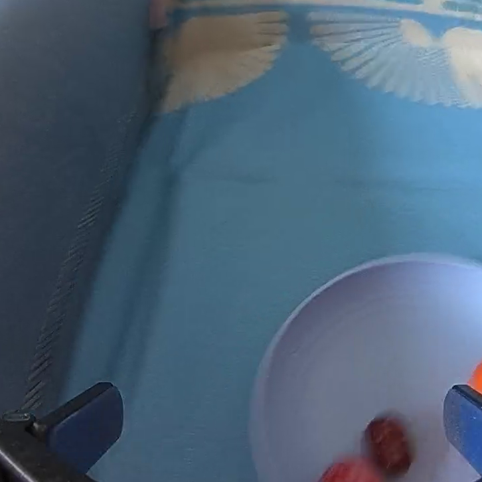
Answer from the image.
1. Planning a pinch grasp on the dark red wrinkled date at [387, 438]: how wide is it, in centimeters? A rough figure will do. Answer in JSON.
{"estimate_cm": 2}
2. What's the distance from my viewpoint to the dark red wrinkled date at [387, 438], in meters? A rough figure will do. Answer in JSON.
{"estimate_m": 0.24}
